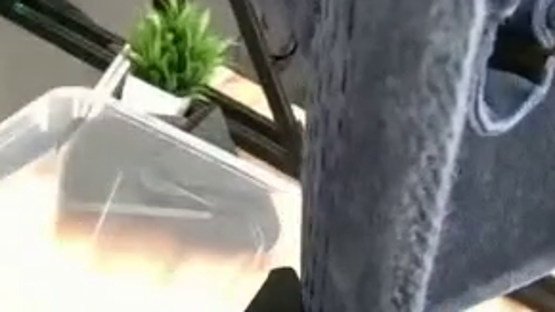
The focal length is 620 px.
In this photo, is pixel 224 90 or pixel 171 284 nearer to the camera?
pixel 171 284

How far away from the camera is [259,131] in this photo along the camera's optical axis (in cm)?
82.6

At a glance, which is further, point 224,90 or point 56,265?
point 224,90

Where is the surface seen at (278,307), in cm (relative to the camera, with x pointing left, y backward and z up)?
(0.0, -8.7, -2.2)

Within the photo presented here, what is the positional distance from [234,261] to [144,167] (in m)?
0.162

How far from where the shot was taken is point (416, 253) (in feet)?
0.219

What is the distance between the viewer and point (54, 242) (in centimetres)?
54.7

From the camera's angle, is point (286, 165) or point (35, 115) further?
point (286, 165)

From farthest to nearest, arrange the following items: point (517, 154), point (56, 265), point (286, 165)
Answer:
point (286, 165) → point (56, 265) → point (517, 154)

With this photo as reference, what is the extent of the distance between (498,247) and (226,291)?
488 mm

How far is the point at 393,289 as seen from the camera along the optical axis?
0.068 metres

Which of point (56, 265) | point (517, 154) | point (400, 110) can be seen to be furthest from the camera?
point (56, 265)

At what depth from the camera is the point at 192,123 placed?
26.82 inches

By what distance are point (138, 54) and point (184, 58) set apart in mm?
58

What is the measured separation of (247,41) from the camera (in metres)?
0.736

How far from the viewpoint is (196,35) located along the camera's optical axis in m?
0.679

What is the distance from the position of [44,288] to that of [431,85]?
499mm

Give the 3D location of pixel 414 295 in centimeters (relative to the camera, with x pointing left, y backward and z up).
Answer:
(-1.5, -6.8, -1.5)

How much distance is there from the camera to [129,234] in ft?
1.883

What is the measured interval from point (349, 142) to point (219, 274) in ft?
1.777

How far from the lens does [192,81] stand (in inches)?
27.05

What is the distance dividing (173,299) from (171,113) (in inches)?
8.97

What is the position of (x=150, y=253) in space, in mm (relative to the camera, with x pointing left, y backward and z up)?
(121, -581, -93)
